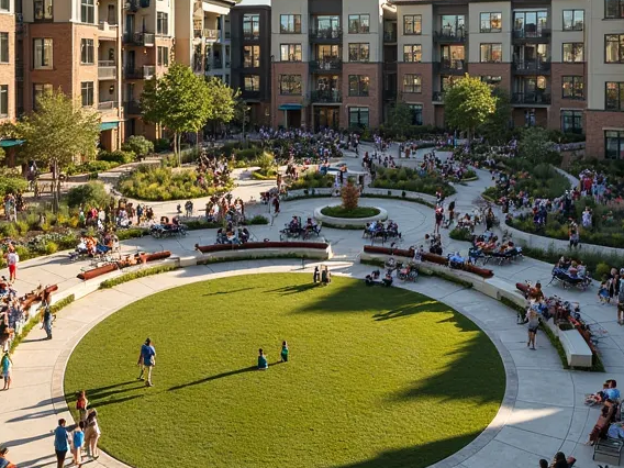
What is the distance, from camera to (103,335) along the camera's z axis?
954 inches

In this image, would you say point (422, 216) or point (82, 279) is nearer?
point (82, 279)

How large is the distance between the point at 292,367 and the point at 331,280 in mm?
9044

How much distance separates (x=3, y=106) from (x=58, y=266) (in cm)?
2154

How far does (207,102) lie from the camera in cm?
6134

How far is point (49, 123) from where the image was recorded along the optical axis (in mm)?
42527

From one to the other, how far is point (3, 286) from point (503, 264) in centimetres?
1914

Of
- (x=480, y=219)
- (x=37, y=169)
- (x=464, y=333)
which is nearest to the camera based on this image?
(x=464, y=333)

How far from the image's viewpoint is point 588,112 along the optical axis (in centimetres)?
5806

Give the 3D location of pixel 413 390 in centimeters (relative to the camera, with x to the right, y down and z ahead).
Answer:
(264, 407, 2057)

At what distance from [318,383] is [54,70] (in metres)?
42.0

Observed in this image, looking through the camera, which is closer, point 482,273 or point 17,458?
point 17,458

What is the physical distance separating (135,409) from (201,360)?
336cm

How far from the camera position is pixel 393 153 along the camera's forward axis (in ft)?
225

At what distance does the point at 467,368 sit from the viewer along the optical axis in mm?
22002

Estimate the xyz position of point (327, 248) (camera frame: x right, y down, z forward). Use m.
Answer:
(0.67, 0.63, 33.75)

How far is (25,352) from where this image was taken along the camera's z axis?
22.8 meters

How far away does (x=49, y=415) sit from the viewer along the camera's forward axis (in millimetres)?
18891

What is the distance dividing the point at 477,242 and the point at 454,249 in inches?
69.3

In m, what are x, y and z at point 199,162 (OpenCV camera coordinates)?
(-7.93, -5.07, 54.30)

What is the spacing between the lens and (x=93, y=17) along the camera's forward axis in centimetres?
5759

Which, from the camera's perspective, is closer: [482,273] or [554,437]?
[554,437]

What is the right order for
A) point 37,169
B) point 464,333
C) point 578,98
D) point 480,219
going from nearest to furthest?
point 464,333
point 480,219
point 37,169
point 578,98
